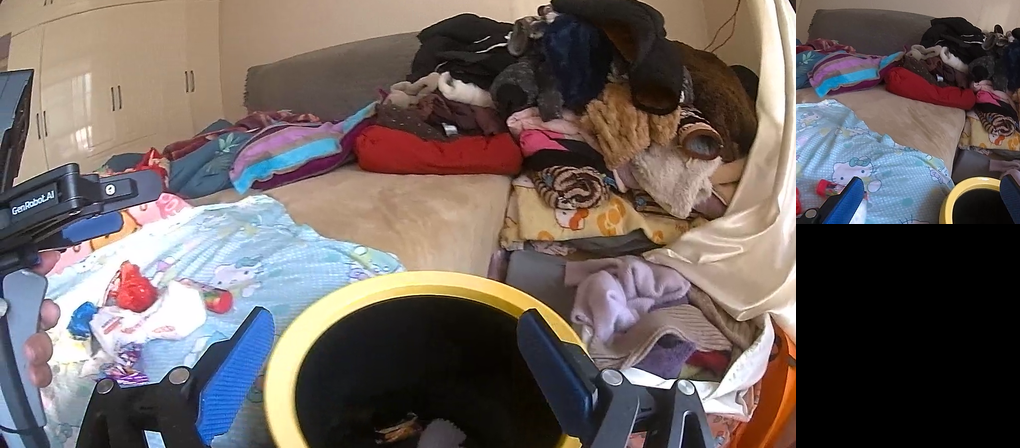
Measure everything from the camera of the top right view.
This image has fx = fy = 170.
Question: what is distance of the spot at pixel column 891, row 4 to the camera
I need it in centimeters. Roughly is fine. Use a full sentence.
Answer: The distance between the lens and the spot at pixel column 891, row 4 is 163 centimeters.

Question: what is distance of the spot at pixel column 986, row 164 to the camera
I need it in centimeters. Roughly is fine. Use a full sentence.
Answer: The distance between the lens and the spot at pixel column 986, row 164 is 82 centimeters.

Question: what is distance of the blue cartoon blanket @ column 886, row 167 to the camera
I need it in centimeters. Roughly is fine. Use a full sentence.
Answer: The distance between the lens and the blue cartoon blanket @ column 886, row 167 is 35 centimeters.

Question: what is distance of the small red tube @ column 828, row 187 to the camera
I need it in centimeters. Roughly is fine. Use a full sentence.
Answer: The distance between the lens and the small red tube @ column 828, row 187 is 25 centimeters.

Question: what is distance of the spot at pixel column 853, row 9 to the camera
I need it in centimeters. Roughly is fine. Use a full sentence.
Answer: The distance between the lens and the spot at pixel column 853, row 9 is 168 centimeters.

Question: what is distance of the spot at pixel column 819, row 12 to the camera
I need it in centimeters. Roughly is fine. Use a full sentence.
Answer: The distance between the lens and the spot at pixel column 819, row 12 is 175 centimeters.

